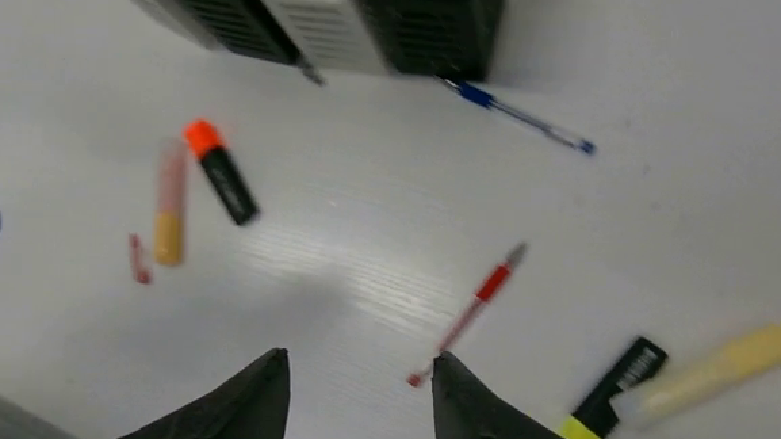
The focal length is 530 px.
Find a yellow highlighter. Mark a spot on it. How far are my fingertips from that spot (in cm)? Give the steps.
Where the fingertips would meet: pixel (359, 361), depth ≈ 14.9 cm
Yellow highlighter: pixel (764, 350), depth ≈ 33.4 cm
Ahead = object depth − fingertip depth = 33.4 − 14.9 = 18.5 cm
Right of the fingertips ≈ 25.0 cm
Down from the fingertips ≈ 1.7 cm
Straight-line distance = √(ahead² + right² + down²) = √(18.5² + 25.0² + 1.7²) = 31.1 cm
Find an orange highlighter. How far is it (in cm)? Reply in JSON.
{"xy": [173, 155], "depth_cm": 49.8}
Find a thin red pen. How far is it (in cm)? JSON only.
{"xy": [501, 273], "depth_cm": 39.8}
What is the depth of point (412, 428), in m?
0.41
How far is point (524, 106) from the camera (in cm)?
41.3
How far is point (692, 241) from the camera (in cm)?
36.9
